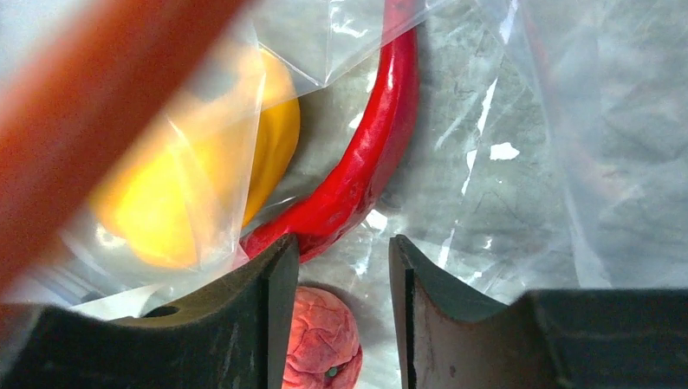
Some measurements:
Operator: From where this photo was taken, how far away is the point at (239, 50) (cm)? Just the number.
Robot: 14.1
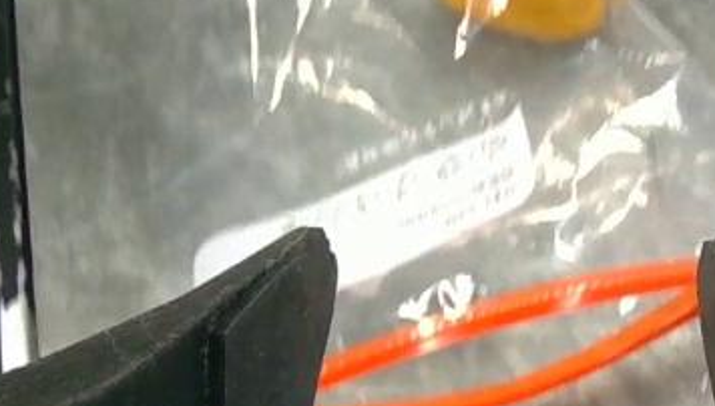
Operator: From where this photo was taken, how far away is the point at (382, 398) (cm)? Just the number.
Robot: 34.8
